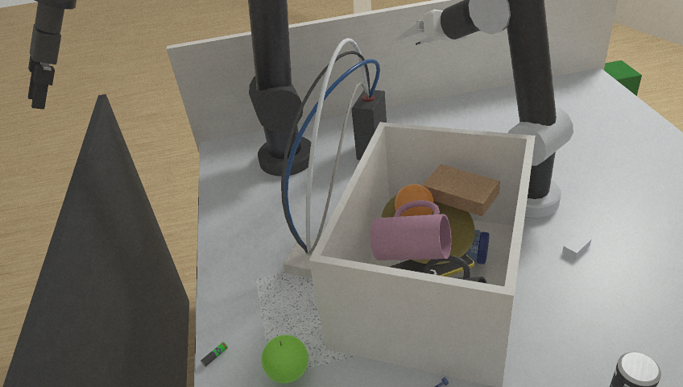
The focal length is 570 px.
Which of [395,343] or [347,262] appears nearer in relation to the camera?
[347,262]

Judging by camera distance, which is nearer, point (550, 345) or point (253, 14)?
point (550, 345)

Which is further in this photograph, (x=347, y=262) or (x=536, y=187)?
(x=536, y=187)

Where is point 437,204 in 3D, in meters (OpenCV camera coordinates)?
(0.187, 0.021, 1.107)

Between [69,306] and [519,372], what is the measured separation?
30.66 inches

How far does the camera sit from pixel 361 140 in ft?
4.576

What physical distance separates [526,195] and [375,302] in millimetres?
303

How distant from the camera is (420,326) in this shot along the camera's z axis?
34.45 inches

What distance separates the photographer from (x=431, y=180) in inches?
43.10

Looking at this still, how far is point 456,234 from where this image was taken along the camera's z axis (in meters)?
1.067

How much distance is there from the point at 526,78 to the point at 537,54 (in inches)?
1.89

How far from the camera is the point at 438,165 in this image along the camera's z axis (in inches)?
45.48

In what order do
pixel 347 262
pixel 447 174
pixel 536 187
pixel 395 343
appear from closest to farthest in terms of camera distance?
pixel 347 262, pixel 395 343, pixel 447 174, pixel 536 187

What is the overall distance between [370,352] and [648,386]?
41.4cm

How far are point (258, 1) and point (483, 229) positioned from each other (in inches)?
26.27

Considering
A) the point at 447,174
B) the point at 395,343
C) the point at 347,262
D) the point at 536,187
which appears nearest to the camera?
the point at 347,262

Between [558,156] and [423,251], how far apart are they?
65.4 cm

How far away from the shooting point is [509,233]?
1.173 meters

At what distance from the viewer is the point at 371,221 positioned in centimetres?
113.4

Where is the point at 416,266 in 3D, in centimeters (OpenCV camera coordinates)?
(13.5, 13.1, 102.0)

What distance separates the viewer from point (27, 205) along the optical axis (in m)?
2.516

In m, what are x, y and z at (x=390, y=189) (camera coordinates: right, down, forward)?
(0.106, -0.010, 1.235)

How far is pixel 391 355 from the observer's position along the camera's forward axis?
94.9 centimetres
